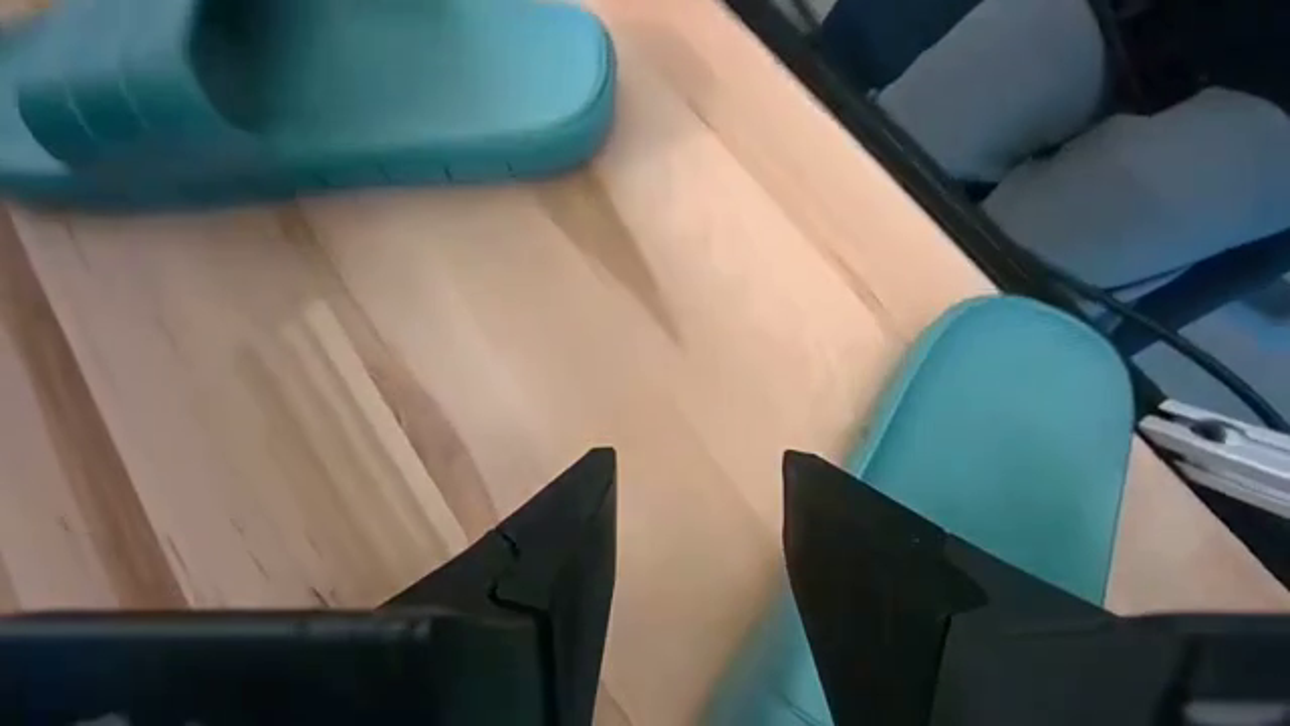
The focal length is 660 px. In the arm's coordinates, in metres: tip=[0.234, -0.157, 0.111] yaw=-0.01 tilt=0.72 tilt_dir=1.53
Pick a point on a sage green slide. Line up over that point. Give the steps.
Sage green slide: at (992, 450)
Where the gripper would land: (670, 558)
Offset right in the picture ≈ 0.107 m
Offset up in the picture ≈ 0.031 m
Picture right, in the arm's axes = (cos(yaw), sin(yaw)) = (cos(-0.01), sin(-0.01)) = (1.000, -0.010)
Picture up, in the arm's axes = (-sin(yaw), cos(yaw)) = (0.010, 1.000)
Move = offset right × picture right + offset up × picture up = 0.107 × (1.000, -0.010) + 0.031 × (0.010, 1.000) = (0.107, 0.030) m
Goal = tip + move = (0.234, -0.157) + (0.107, 0.030) = (0.341, -0.127) m
Length of the move = √(0.107² + 0.030²) = 0.111 m
Lined up before moving (within 0.02 m)? 0.111 ≥ 0.02, so no
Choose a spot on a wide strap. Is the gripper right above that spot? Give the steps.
Wide strap: at (117, 109)
Where the gripper would land: (670, 558)
Offset right in the picture ≈ -0.190 m
Offset up in the picture ≈ 0.143 m
Picture right, in the arm's axes = (cos(yaw), sin(yaw)) = (cos(-0.01), sin(-0.01)) = (1.000, -0.010)
Picture up, in the arm's axes = (-sin(yaw), cos(yaw)) = (0.010, 1.000)
Move = offset right × picture right + offset up × picture up = -0.190 × (1.000, -0.010) + 0.143 × (0.010, 1.000) = (-0.189, 0.145) m
Goal = tip + move = (0.234, -0.157) + (-0.189, 0.145) = (0.045, -0.012) m
Length of the move = √((-0.189)² + 0.145²) = 0.238 m
Lined up (within 0.02 m)? 0.238 ≥ 0.02, so no
